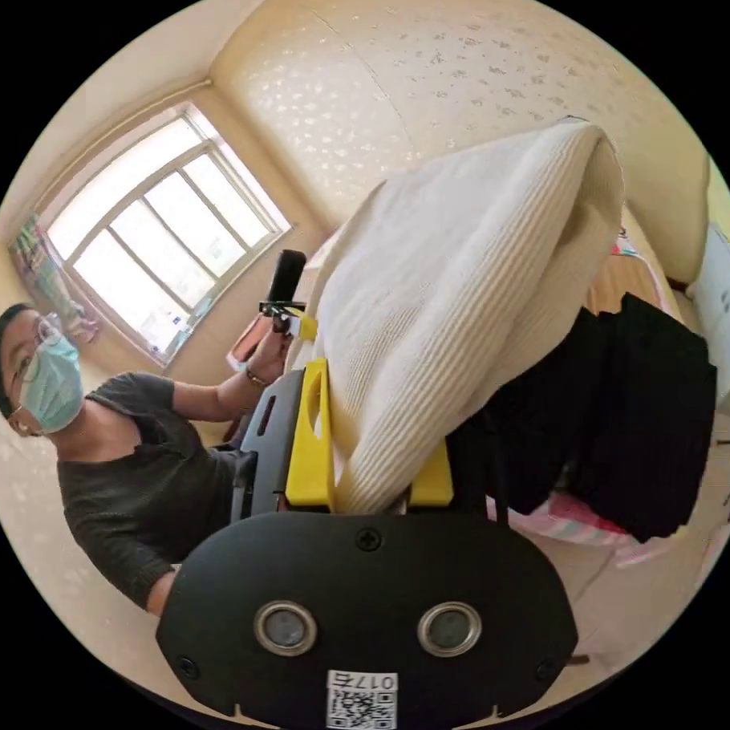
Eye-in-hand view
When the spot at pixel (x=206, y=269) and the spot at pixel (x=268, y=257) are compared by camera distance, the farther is the spot at pixel (x=268, y=257).
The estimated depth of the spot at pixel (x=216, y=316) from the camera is 6.3 feet.
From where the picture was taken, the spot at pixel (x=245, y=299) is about 6.9 feet away.
